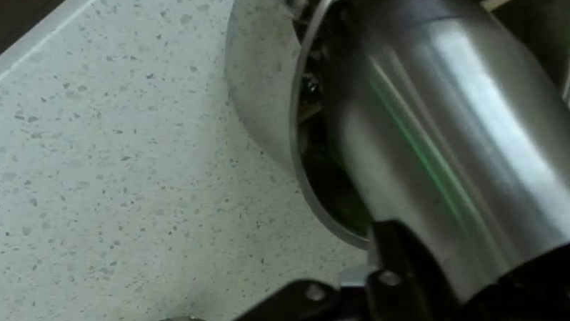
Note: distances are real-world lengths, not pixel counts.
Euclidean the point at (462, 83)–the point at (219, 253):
24 cm
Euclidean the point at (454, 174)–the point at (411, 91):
3 cm
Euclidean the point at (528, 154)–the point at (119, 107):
22 cm
